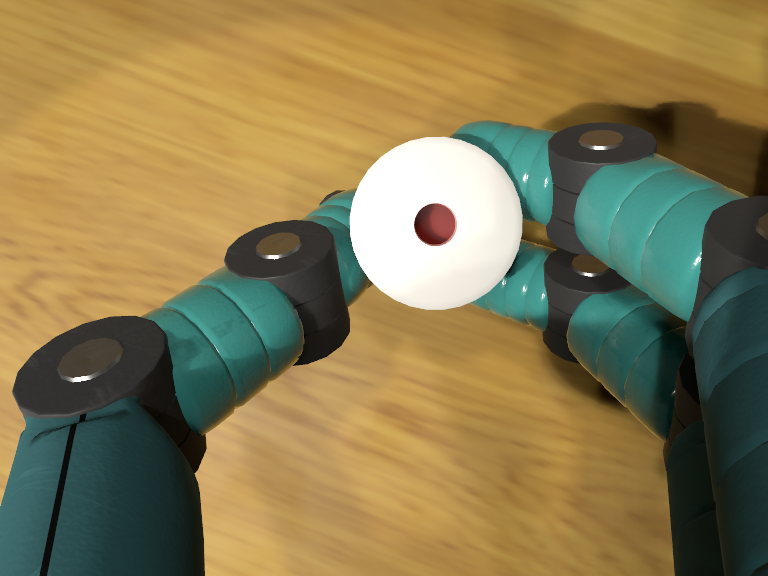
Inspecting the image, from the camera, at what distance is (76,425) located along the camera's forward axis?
0.074 m

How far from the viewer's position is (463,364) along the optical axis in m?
0.191

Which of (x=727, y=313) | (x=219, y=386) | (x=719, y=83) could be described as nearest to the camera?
(x=727, y=313)

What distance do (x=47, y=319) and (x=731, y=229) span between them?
7.55 inches

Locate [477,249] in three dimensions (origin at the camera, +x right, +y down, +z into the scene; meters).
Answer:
(0.015, -0.006, 0.103)

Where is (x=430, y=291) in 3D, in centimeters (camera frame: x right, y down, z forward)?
(0.8, 0.1, 10.5)

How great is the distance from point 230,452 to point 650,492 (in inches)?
4.96

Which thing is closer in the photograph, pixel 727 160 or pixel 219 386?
pixel 219 386

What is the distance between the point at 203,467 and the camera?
0.198 meters

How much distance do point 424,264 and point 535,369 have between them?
0.319 ft

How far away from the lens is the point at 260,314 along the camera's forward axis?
0.096 m

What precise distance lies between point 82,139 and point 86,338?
128 mm

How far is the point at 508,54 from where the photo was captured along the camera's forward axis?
185 mm

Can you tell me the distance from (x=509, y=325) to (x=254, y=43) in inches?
4.41

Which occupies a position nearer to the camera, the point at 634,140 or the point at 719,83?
the point at 634,140

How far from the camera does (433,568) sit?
0.195 metres

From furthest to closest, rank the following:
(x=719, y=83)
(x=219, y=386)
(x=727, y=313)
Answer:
(x=719, y=83), (x=219, y=386), (x=727, y=313)

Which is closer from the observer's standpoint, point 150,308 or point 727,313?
point 727,313

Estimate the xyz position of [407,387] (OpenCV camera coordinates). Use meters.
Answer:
(0.007, 0.030, 0.192)

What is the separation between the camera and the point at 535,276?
0.380 ft

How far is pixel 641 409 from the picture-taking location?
0.095m

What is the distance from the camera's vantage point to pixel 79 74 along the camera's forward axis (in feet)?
0.637

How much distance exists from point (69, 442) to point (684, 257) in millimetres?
75
